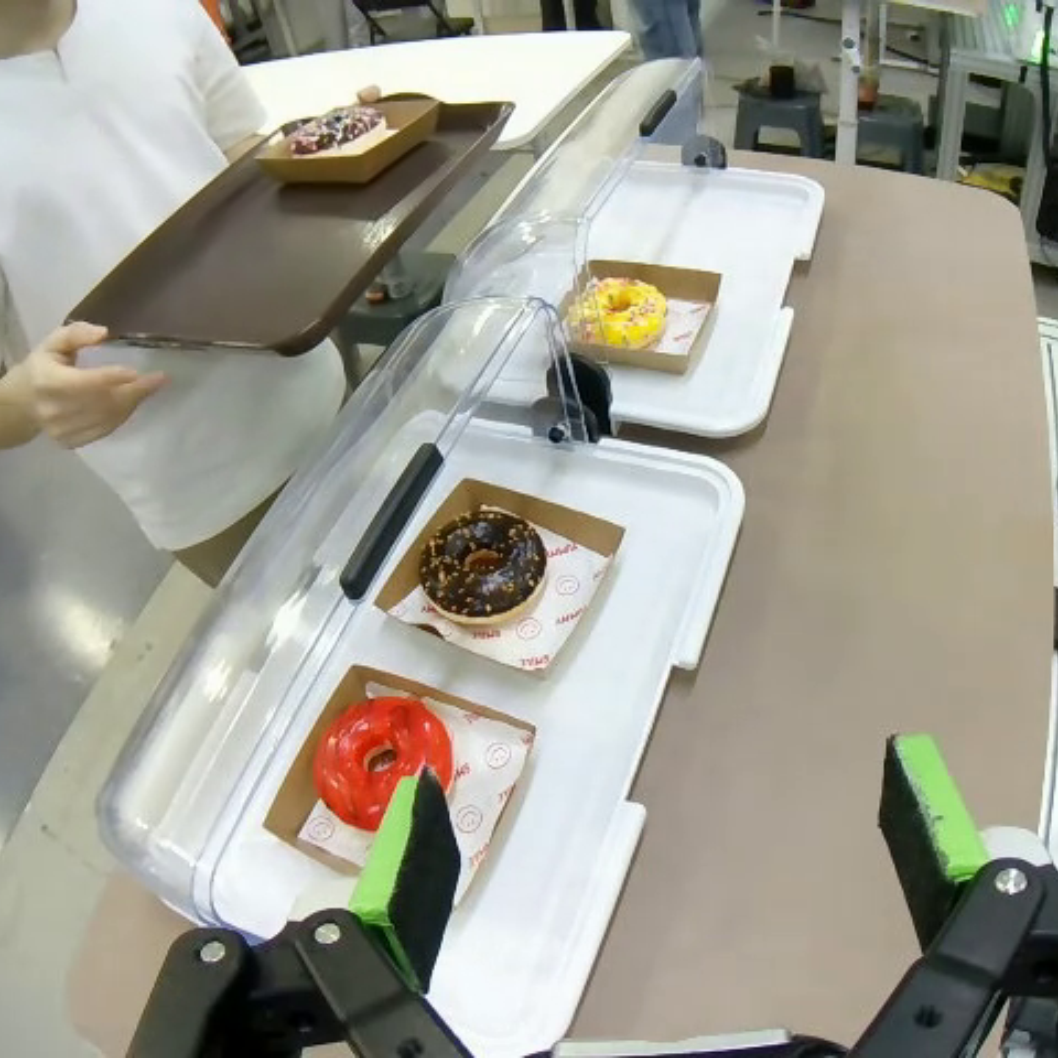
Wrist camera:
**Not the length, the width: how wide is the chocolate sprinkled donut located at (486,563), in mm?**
89 mm

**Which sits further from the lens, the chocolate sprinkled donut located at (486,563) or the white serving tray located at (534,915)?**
The chocolate sprinkled donut

